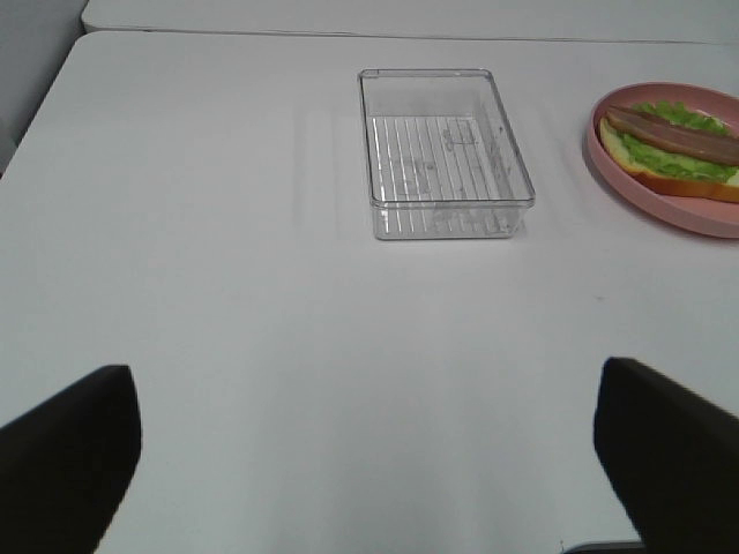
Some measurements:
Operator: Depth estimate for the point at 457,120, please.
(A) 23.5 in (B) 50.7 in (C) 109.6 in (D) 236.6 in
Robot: A
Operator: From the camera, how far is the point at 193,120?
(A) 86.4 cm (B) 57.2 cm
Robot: B
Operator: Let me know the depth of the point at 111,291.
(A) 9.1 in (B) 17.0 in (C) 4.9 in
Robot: B
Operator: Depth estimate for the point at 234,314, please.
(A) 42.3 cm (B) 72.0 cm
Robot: A
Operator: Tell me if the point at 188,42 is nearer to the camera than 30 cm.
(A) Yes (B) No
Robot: B
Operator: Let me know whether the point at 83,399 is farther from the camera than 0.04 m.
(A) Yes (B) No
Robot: A
